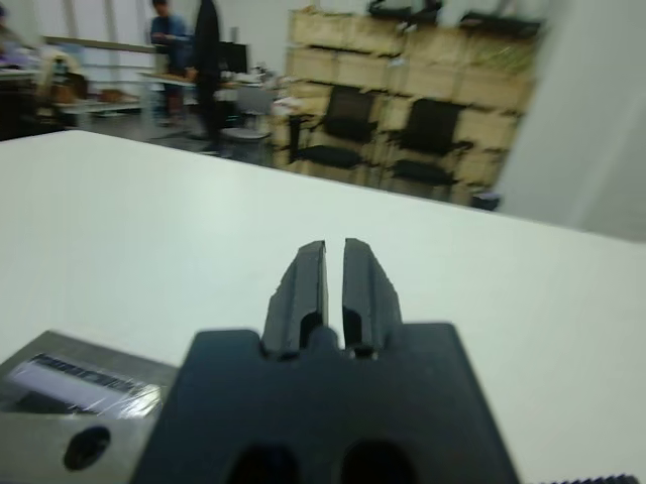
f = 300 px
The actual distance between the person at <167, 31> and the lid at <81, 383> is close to 412cm.
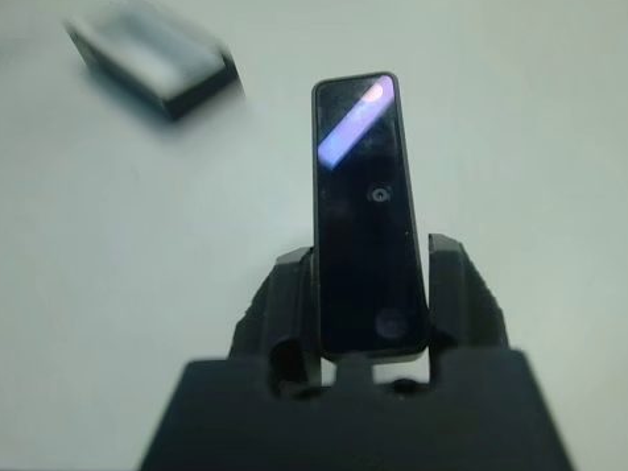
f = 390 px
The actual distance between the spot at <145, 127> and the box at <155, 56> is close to 4cm.
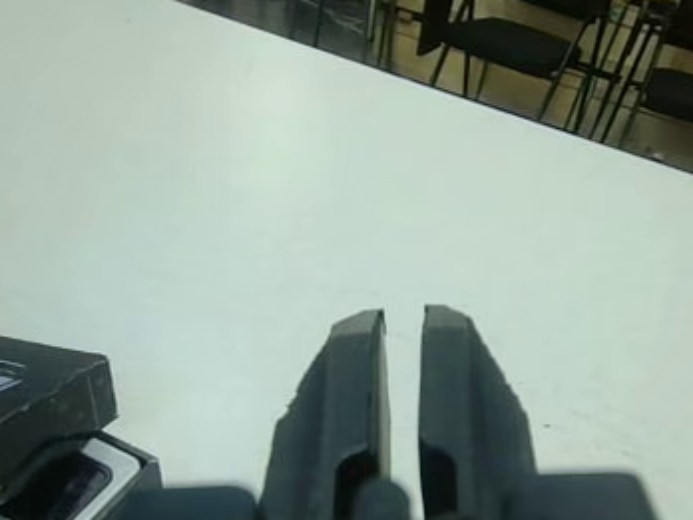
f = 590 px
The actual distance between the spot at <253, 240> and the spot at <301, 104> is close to 23cm.
